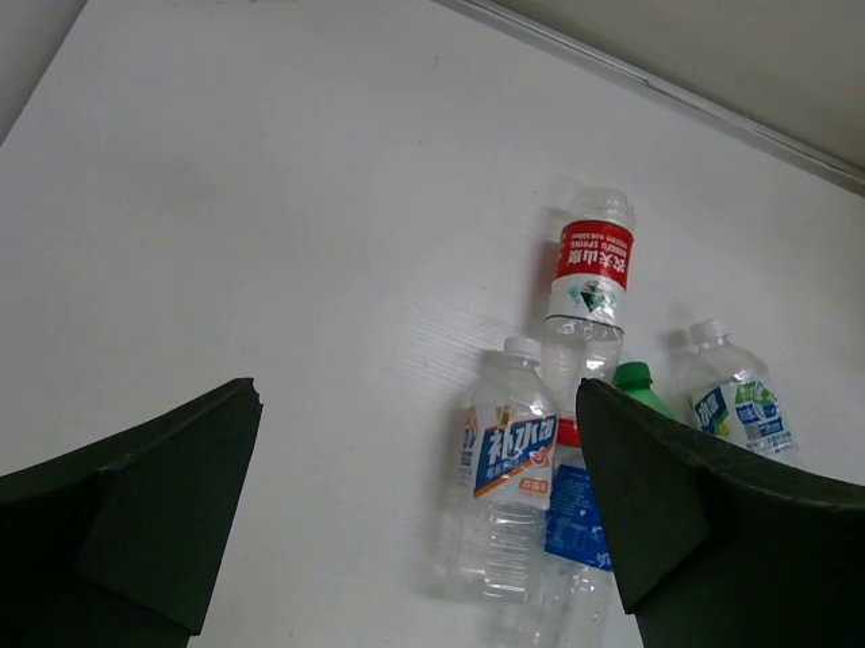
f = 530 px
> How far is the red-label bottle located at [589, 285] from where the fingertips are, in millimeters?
325
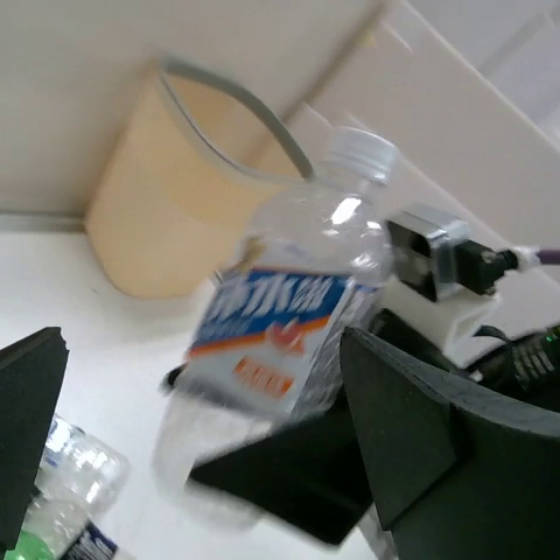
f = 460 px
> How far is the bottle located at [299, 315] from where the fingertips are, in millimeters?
58
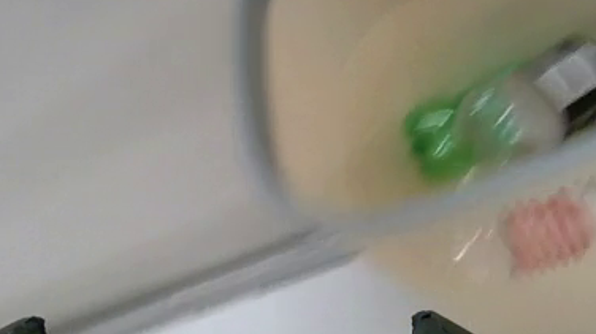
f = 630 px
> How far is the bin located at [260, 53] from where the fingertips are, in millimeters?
233
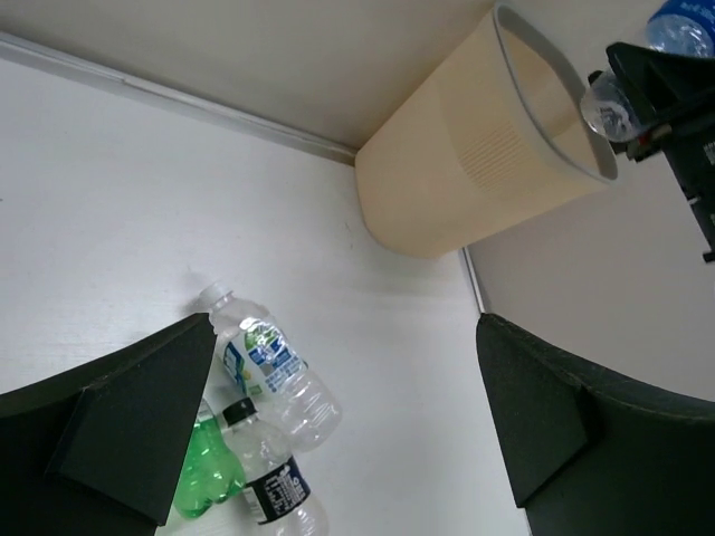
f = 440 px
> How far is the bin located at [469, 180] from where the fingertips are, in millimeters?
447
